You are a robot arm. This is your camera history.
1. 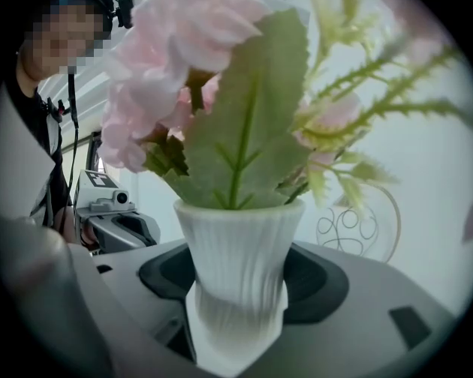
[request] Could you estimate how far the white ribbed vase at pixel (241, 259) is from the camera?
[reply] roughly 56 millimetres
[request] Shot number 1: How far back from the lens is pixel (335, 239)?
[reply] roughly 148 millimetres
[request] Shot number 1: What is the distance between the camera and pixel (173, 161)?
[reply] roughly 62 millimetres
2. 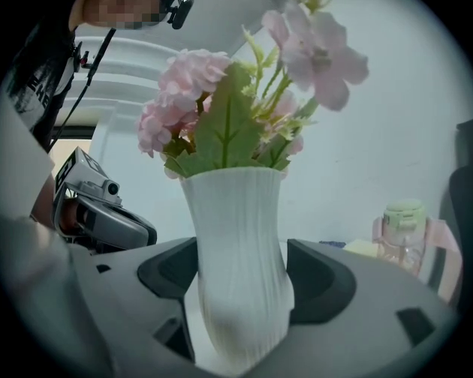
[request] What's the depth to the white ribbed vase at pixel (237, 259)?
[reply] roughly 59 millimetres
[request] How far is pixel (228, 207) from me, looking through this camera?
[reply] roughly 61 millimetres
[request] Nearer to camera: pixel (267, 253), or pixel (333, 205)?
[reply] pixel (267, 253)
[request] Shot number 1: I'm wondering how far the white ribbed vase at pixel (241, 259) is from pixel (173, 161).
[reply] roughly 68 millimetres
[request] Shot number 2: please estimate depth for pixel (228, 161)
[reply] roughly 61 millimetres
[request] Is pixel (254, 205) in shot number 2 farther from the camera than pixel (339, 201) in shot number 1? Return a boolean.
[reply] false
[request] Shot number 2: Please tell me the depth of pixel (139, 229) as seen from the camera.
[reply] roughly 80 millimetres
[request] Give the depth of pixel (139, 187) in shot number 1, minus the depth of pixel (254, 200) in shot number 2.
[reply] 501 millimetres
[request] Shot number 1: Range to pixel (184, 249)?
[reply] roughly 65 millimetres
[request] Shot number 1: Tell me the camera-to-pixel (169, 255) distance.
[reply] roughly 55 millimetres
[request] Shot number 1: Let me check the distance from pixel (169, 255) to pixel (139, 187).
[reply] roughly 745 millimetres
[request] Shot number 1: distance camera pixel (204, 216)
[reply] roughly 54 millimetres
